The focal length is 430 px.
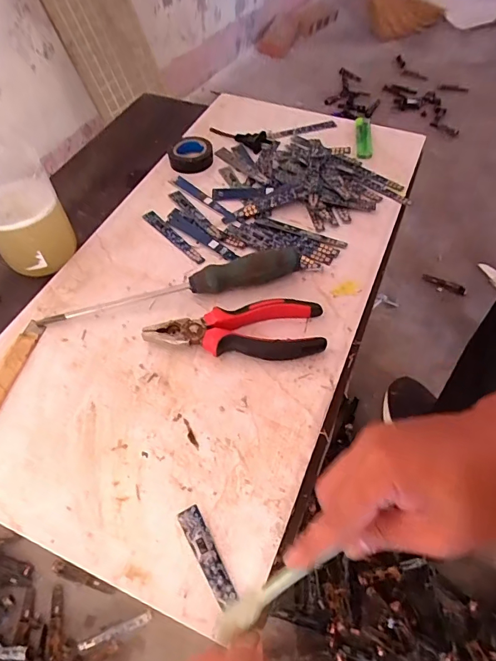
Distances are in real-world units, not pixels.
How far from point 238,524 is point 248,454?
51 mm

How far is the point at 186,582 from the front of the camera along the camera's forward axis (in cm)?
28.5

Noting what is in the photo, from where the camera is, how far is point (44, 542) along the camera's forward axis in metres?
0.299

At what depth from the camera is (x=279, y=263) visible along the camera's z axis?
1.357 feet

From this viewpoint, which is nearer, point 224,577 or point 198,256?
point 224,577

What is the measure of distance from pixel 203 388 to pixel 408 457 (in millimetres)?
175

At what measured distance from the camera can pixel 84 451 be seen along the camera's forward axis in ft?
1.105

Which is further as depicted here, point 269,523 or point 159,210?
point 159,210

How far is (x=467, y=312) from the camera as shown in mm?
950

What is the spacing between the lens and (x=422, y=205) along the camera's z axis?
1.089 m

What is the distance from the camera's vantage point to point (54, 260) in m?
0.440

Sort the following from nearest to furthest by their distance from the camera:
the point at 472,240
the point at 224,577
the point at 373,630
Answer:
the point at 224,577 < the point at 373,630 < the point at 472,240

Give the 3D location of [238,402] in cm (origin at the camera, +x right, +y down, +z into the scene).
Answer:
(-0.8, 6.0, 35.8)

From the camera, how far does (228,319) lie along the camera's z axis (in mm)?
383

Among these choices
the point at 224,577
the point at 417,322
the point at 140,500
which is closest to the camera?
the point at 224,577

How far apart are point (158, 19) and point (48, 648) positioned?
1.480 metres

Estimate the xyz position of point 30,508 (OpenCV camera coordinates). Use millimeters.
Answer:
(-157, 129, 313)

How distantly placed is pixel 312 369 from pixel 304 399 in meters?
0.030

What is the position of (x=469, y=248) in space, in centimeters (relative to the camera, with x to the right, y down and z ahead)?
(54.7, -20.3, 107.1)

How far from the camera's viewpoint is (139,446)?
33.8 cm

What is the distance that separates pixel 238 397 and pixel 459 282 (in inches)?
32.14

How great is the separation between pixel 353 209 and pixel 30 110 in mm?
908

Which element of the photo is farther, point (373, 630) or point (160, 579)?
point (373, 630)
